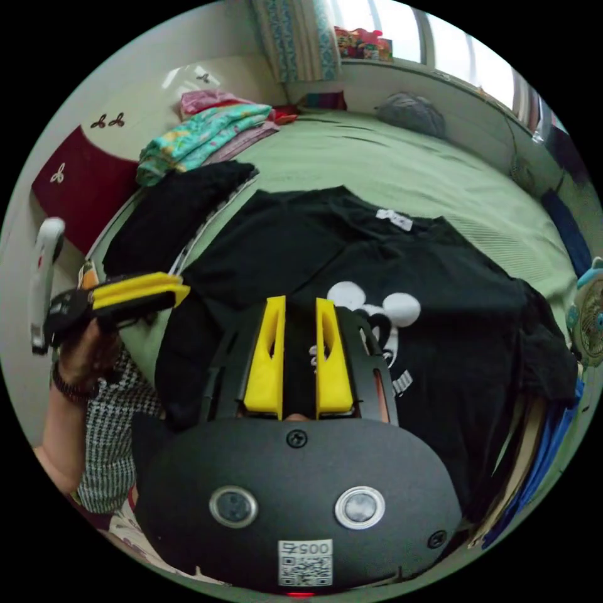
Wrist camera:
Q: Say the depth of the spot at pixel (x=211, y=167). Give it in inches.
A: 14.4
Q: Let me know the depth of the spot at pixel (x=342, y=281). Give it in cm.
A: 24.6
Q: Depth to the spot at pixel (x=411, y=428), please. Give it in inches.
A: 6.4
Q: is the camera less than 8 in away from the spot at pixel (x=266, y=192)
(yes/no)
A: No.
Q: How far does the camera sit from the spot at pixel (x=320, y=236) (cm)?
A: 28.1
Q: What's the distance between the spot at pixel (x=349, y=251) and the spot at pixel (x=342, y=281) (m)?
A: 0.058
